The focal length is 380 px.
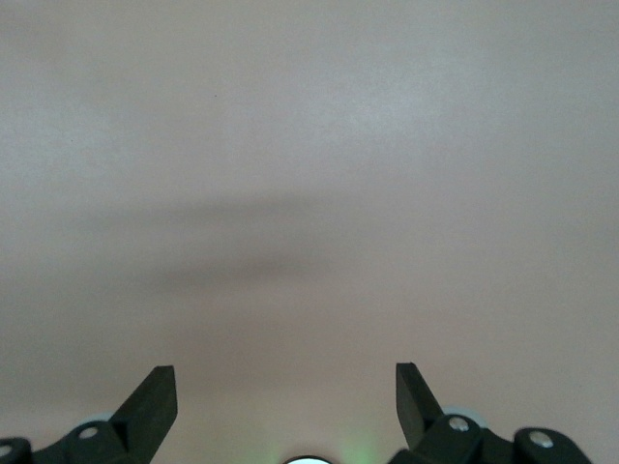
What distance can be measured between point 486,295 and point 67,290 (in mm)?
721

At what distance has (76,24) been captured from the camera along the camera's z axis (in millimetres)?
565

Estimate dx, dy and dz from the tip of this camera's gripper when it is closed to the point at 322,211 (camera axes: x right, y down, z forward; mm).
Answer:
(28, -96, 454)

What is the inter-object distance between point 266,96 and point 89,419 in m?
0.643

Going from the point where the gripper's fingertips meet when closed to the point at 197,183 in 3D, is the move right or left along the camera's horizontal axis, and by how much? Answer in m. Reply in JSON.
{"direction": "left", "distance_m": 0.176}

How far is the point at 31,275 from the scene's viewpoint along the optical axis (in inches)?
25.26

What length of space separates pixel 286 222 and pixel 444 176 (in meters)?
0.266

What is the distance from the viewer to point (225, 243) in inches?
24.80

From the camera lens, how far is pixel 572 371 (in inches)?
25.79

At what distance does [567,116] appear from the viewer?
574mm

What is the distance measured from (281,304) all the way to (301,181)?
0.214 meters

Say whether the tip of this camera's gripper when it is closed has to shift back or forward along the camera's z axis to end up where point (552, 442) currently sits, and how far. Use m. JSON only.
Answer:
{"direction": "back", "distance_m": 0.068}

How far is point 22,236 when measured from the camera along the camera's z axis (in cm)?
63.0

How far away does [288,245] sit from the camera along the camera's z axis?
0.629m

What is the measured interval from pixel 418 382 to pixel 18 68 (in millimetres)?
737

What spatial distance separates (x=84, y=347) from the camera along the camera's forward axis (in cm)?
66.2

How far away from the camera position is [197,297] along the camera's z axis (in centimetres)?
64.4

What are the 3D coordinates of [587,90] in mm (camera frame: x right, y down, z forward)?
(420, -218, 565)

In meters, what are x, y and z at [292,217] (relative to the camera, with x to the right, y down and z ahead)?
(-0.032, -0.026, 0.621)

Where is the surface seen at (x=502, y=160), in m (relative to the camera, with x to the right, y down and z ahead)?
(0.302, -0.115, 0.590)

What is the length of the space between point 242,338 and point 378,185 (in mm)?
353

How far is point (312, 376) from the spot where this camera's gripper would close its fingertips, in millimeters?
535
